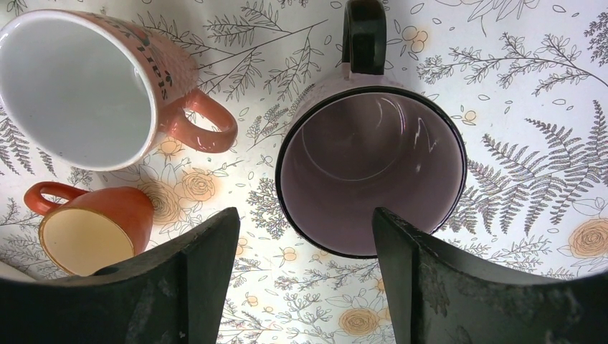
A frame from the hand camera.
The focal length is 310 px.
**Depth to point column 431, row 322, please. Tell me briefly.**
8.0 cm, roughly.

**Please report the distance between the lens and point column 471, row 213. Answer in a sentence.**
It's about 24.9 cm away.

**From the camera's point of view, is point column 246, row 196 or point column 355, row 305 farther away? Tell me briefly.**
point column 355, row 305

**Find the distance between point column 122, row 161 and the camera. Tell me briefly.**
14.4 cm from the camera.

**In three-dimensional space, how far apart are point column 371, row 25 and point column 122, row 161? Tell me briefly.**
Estimated: 12.7 cm.

